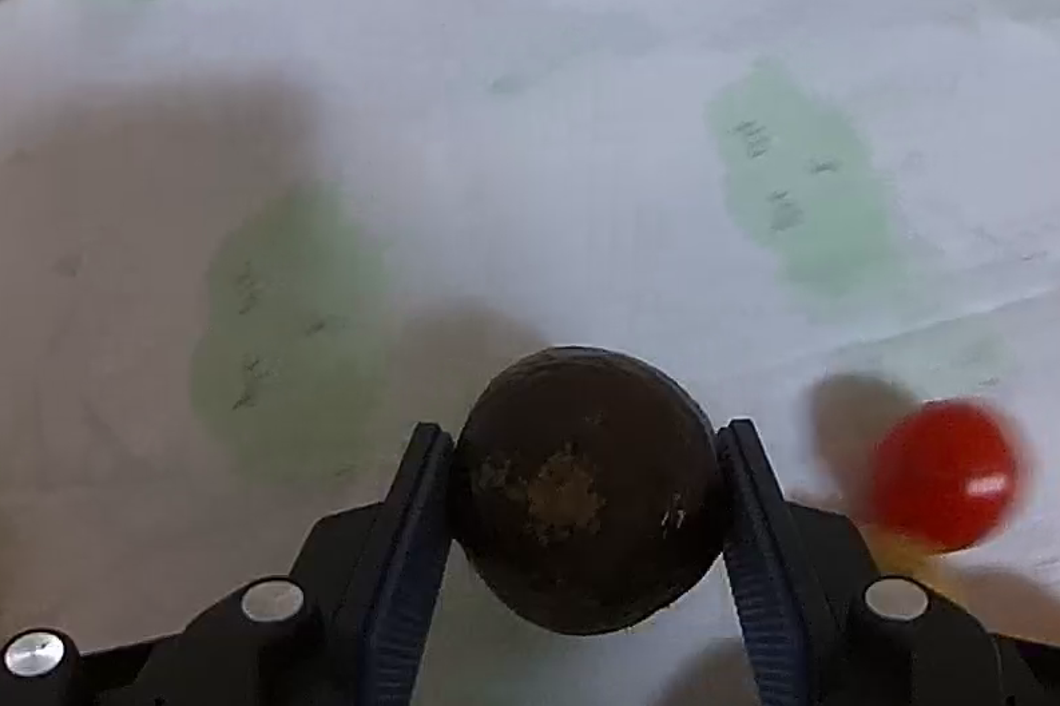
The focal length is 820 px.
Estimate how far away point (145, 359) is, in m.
0.15
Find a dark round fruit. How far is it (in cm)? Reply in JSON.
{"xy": [588, 507], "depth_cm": 10.2}
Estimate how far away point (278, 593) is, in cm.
7.6
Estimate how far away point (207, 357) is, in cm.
15.5
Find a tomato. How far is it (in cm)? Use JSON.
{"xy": [944, 483], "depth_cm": 12.6}
